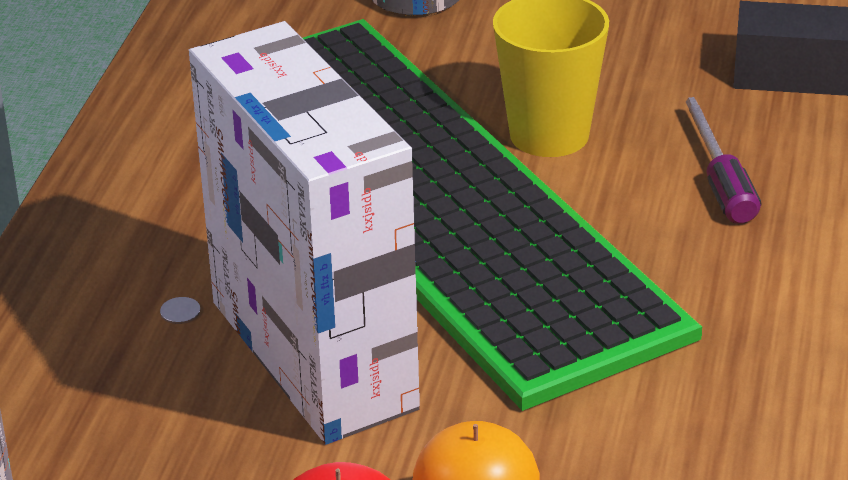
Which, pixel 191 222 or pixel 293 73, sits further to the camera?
pixel 191 222

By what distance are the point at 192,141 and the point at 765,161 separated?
0.40m

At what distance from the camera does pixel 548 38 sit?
155.6cm

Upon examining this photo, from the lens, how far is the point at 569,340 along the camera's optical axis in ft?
4.46

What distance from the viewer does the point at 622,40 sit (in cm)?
166.6

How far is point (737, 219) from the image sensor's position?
57.79 inches

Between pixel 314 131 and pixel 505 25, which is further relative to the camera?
pixel 505 25

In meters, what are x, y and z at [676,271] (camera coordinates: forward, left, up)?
(1.435, -0.162, -0.020)

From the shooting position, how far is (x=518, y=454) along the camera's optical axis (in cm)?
121.1

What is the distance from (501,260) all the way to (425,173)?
11.4cm

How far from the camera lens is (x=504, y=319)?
1.38m

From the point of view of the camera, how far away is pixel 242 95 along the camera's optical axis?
126.4 cm

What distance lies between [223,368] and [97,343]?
8.5cm

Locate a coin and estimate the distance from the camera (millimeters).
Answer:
(180, 310), 1410 millimeters

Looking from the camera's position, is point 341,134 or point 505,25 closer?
point 341,134

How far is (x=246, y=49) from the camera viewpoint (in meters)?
1.30

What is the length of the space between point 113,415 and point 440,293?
0.717ft

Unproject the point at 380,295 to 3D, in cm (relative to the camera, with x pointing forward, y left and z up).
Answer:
(126.5, 2.5, -3.1)

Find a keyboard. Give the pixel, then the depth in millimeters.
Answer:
(505,243), 1435 millimeters
